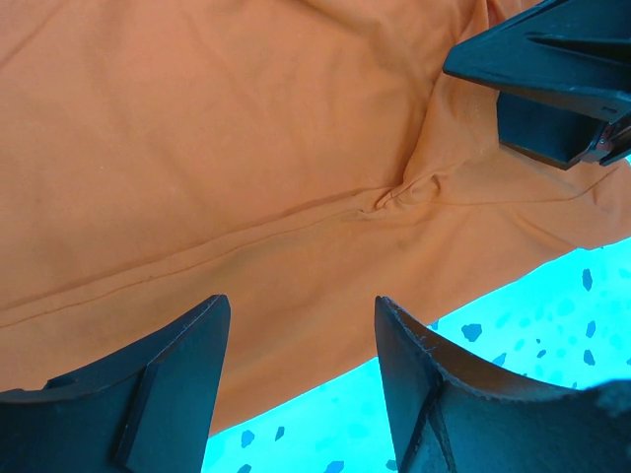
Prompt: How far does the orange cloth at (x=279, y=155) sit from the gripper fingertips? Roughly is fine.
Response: Around 11 cm to the orange cloth at (x=279, y=155).

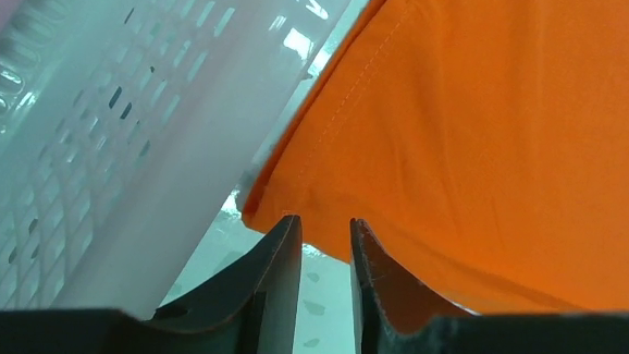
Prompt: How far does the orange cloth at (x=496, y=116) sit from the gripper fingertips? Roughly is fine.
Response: Around 13 cm to the orange cloth at (x=496, y=116).

